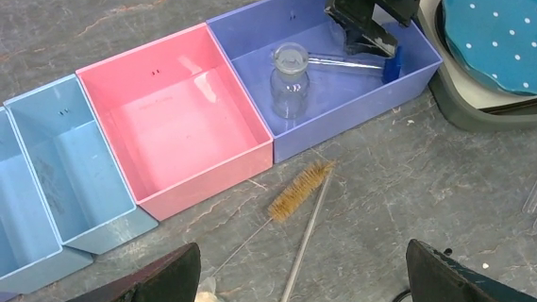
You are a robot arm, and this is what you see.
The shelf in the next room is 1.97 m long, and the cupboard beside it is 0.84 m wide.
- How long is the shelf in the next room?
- 1.97 m
- What is the remaining forward travel for the fingers to reach the bristle brush located at (300,180)?
- 22 centimeters
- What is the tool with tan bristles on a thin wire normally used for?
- It is normally used for scrubbing the inside of bottles, tubes or other narrow glassware.
- Can you tell me the distance from the gripper's fingers to the pink bin located at (180,130)?
- 36 centimeters
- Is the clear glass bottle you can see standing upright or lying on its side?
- The clear glass bottle is standing upright.
- How much distance separates the camera from the thin rod located at (302,252)?
- 42 centimeters
- What distance along the pointing axis separates the jaws from the blue-based cylinder located at (351,63)?
- 37 centimeters
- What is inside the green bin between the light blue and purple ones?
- The bin between the light blue and purple ones is pink, not green, and it is empty.
